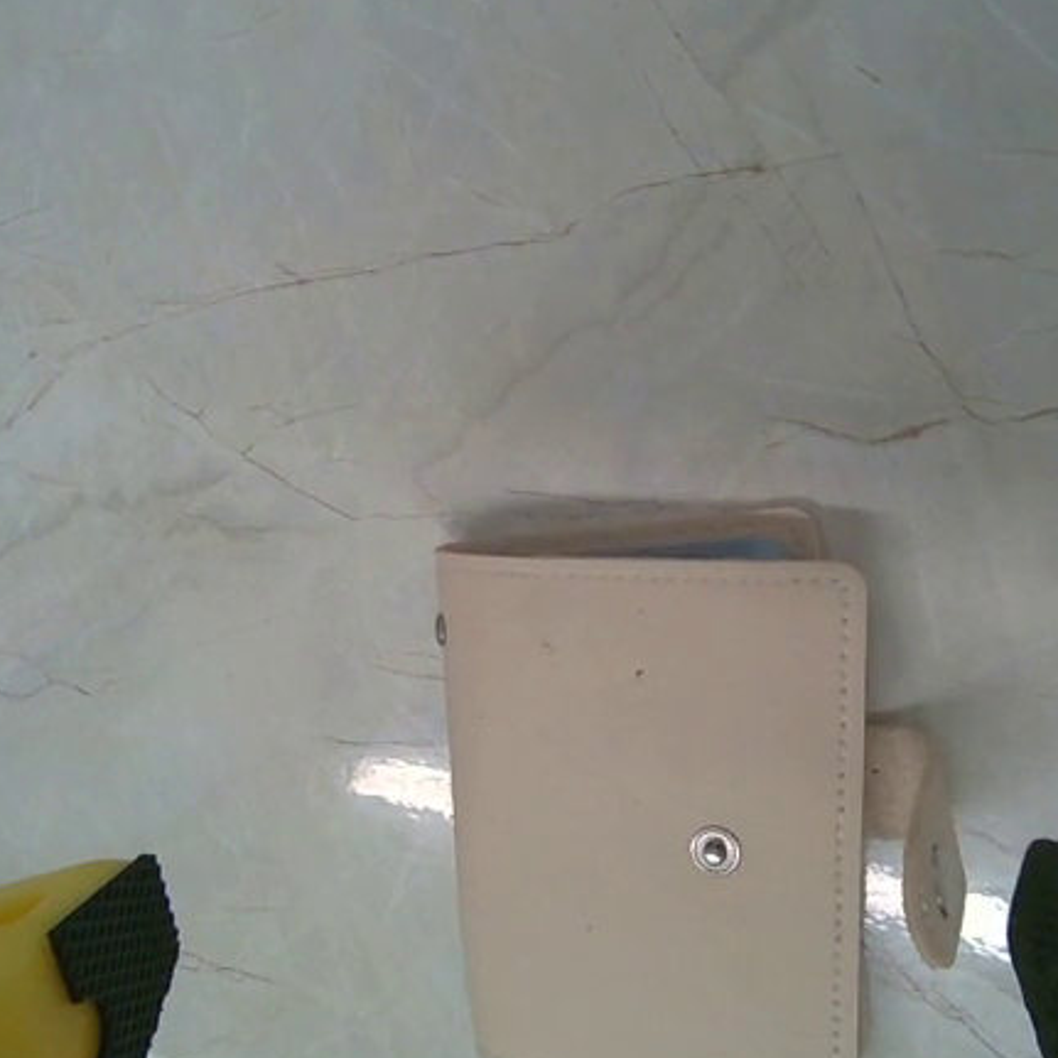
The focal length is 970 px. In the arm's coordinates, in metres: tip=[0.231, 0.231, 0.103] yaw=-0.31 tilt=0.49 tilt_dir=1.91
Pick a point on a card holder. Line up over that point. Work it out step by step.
Card holder: pixel (668, 759)
Where the gripper would land: (729, 715)
Offset right in the image ≈ -0.011 m
Offset up in the image ≈ -0.009 m
Image right, in the arm's axes = (cos(yaw), sin(yaw)) = (cos(-0.31), sin(-0.31)) = (0.952, -0.305)
Image up, in the arm's axes = (-sin(yaw), cos(yaw)) = (0.305, 0.952)
Move = offset right · image right + offset up · image up = -0.011 · (0.952, -0.305) + (-0.009) · (0.305, 0.952) = (-0.013, -0.005) m
Goal = tip + move = (0.231, 0.231) + (-0.013, -0.005) = (0.218, 0.226) m
Distance to move = √((-0.013)² + (-0.005)²) = 0.014 m
Lined up already (within 0.02 m)? 0.014 < 0.02, so yes
